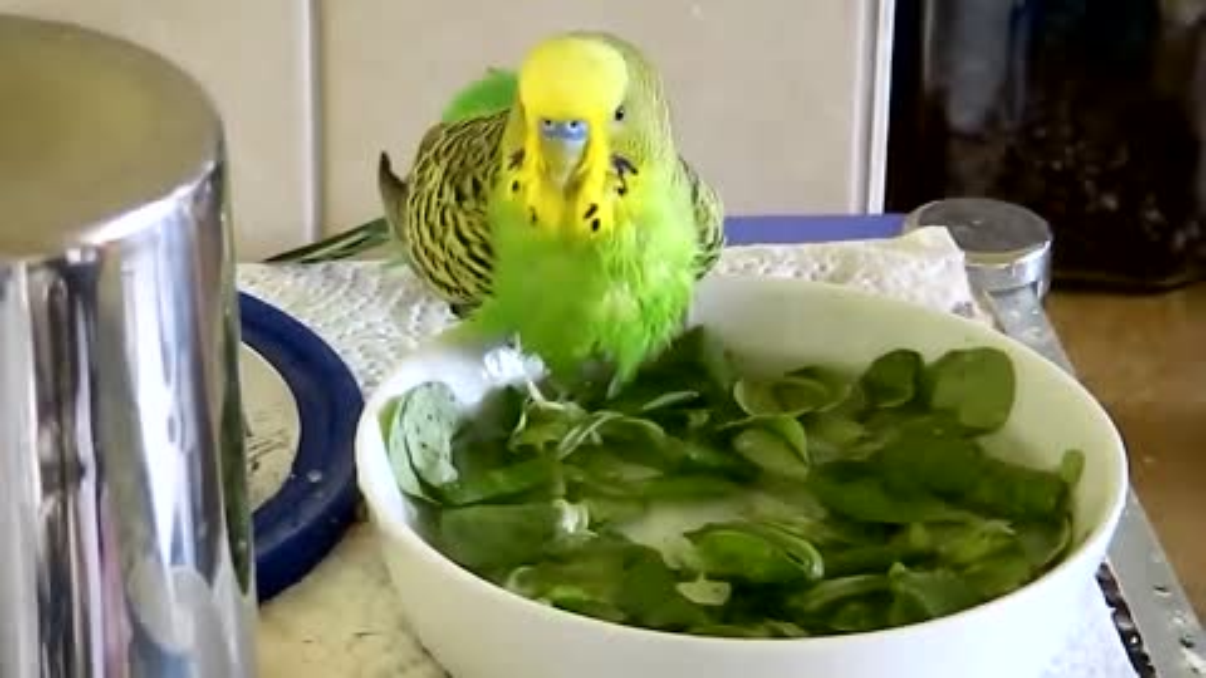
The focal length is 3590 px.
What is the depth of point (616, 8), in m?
0.872
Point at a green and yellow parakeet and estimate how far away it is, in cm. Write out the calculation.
Position in the image: (556, 209)
Opposite edges: (385, 159), (717, 254)
Span in the image = √((717 − 385)² + (254 − 159)²) = 345 px
Physical span ≈ 7.2 cm
Distance = focal length × physical span / span in the image = 3590 × 7.2 / 345 = 74.9 cm
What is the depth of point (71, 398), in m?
0.588
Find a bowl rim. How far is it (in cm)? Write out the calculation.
Position in the image: (762, 646)
Opposite edges: (385, 541), (1124, 465)
Span in the image = √((1124 − 385)² + (541 − 465)²) = 743 px
Physical span ≈ 14.0 cm
Distance = focal length × physical span / span in the image = 3590 × 14.0 / 743 = 67.6 cm
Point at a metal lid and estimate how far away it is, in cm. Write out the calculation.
Position in the image: (993, 239)
Opposite edges: (920, 207), (1048, 269)
Span in the image = √((1048 − 920)² + (269 − 207)²) = 142 px
Physical span ≈ 3.5 cm
Distance = focal length × physical span / span in the image = 3590 × 3.5 / 142 = 88.5 cm
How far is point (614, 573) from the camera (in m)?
0.684
